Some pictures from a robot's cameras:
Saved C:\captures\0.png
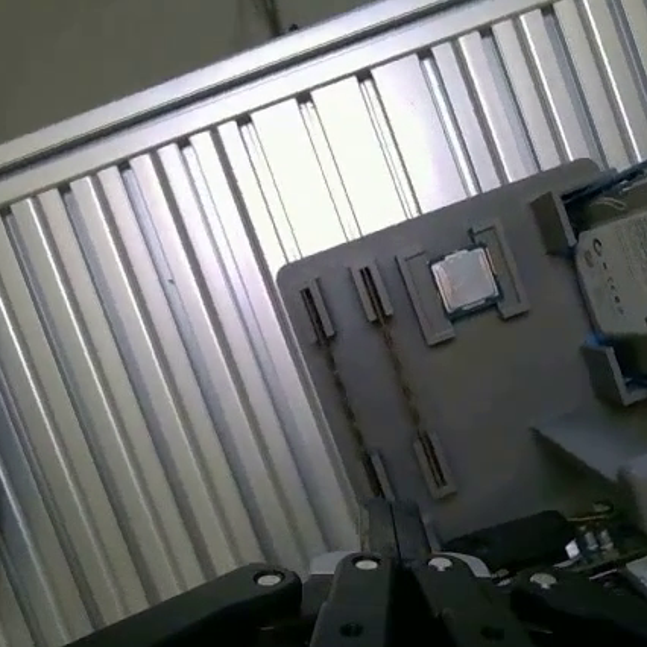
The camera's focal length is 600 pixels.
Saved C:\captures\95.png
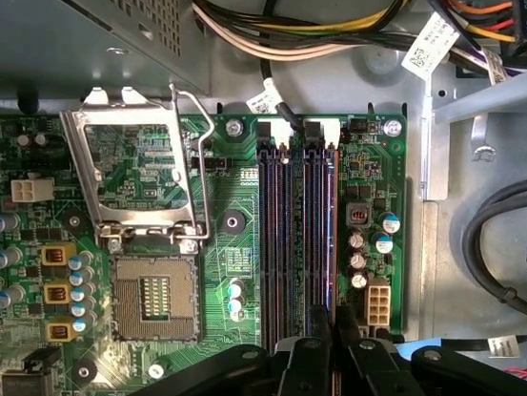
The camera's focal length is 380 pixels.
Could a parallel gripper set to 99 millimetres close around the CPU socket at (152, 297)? Yes
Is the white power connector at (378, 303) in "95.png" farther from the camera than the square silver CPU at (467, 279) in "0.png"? No
